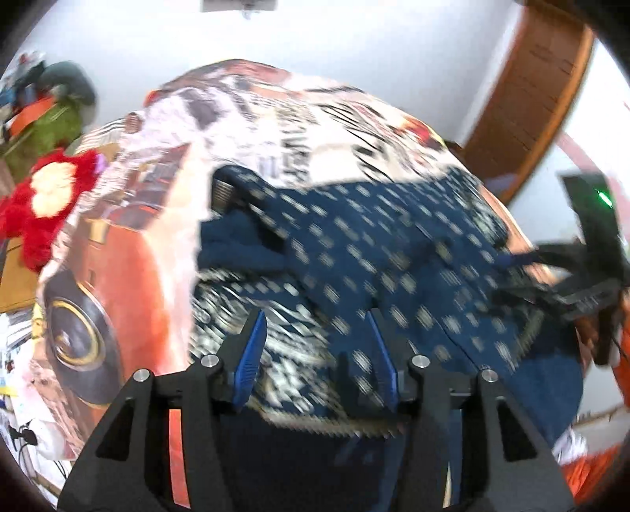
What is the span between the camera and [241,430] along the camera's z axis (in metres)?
0.159

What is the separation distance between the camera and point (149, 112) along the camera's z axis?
40.8 centimetres

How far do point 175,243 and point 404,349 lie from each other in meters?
0.288

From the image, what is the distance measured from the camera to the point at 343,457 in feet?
0.472

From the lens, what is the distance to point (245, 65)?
0.529 m

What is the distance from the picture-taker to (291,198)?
0.918 ft

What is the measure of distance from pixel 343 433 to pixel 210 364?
14.6 cm

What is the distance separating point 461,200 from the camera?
30.2cm

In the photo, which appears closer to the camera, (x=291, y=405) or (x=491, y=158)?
(x=291, y=405)

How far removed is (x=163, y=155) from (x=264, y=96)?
1.047 feet

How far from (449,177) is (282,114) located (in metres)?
0.345

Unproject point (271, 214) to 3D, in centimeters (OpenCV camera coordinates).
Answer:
(-5.0, -4.4, 26.7)

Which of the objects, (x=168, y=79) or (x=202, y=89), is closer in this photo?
(x=202, y=89)

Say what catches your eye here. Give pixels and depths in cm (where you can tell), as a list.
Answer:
- red plush toy (43, 201)
- printed bedspread (275, 130): 37.7 cm
- navy printed garment (374, 252)

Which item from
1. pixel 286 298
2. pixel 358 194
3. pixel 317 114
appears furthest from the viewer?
pixel 317 114

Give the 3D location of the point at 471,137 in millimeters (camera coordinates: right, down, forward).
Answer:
(1484, -1115, 1754)

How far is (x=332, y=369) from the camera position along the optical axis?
0.183 m

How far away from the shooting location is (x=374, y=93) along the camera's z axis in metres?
1.405
